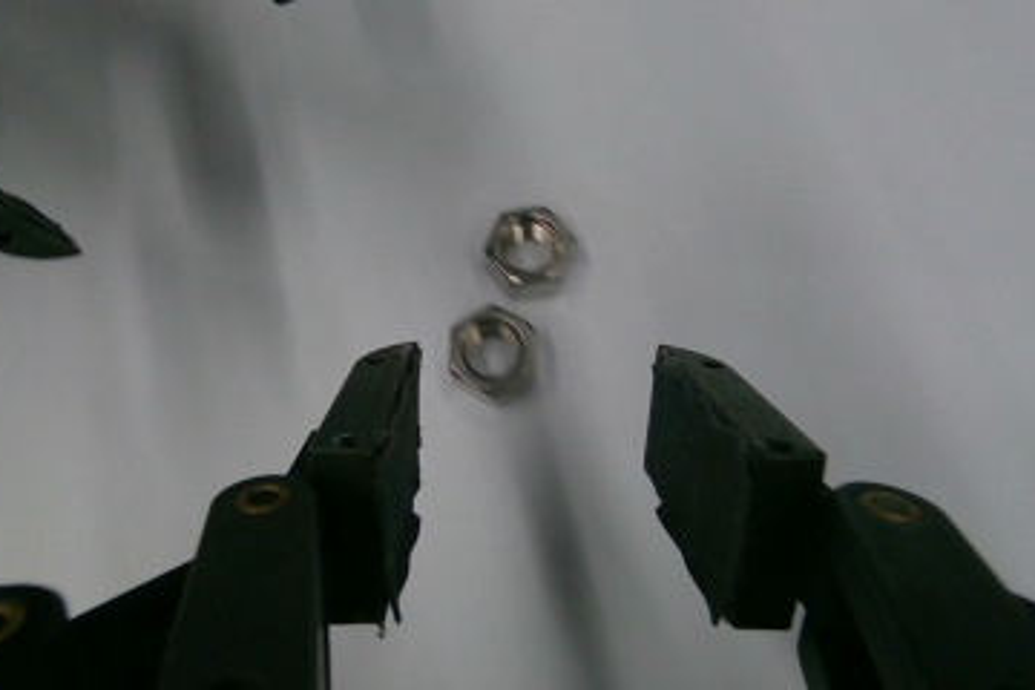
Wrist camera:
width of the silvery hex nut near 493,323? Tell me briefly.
To grasp the silvery hex nut near 493,323, the gripper must open about 0.021 m.

